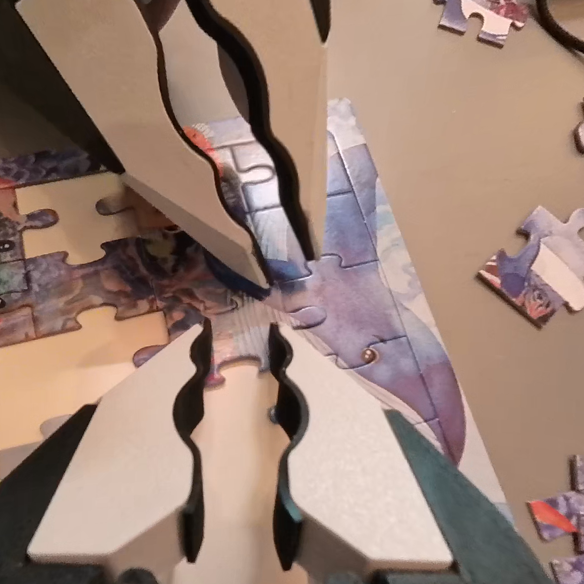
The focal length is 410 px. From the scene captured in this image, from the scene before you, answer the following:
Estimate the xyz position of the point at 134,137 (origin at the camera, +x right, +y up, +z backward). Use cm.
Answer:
(-4.4, 4.1, -11.6)

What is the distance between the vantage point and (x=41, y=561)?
0.170 feet

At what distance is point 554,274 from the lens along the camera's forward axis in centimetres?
19.1

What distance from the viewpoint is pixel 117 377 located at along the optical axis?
14.3 centimetres

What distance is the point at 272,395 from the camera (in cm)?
15.1

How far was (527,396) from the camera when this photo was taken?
168 millimetres

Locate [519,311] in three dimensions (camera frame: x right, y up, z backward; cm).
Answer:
(9.3, -1.1, -18.3)

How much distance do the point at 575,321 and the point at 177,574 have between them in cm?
18.7

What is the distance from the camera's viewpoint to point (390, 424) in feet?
0.290

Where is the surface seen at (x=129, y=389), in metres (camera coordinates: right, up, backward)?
(-0.040, -0.024, -0.092)

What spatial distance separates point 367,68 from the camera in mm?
226

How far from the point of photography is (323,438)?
0.082m

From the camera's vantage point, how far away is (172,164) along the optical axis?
122 millimetres
